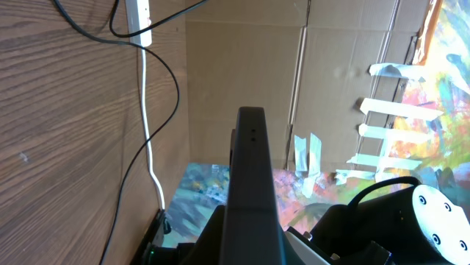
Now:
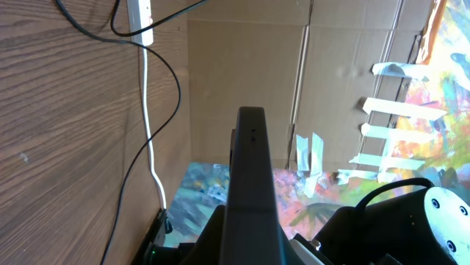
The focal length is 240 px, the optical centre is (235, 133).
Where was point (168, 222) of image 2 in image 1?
[167, 223]
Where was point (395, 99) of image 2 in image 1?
[392, 99]
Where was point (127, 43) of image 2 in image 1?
[126, 44]
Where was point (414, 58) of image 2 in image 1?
[410, 59]
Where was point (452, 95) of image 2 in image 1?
[448, 95]
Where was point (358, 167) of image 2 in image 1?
[356, 167]
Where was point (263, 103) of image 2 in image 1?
[261, 104]
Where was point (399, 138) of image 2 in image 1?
[397, 138]
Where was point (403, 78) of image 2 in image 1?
[400, 79]
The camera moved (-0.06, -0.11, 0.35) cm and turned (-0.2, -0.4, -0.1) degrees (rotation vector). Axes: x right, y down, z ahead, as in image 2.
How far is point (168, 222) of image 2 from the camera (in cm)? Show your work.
Match in image 1: (167, 223)
Lens distortion: small
Without the rotation = (167, 223) rotated by (0.2, 0.4, 0.1) degrees = (169, 222)
Shift in x = 169 - 168 = 1 px, too small to triangulate
Depth ≈ 69.7 cm
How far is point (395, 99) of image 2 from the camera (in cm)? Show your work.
Match in image 1: (392, 99)
Lens distortion: small
Without the rotation = (392, 99) rotated by (0.2, 0.4, 0.1) degrees = (395, 98)
Shift in y = 98 - 99 = -1 px, too small to triangulate
Depth ≈ 94.7 cm
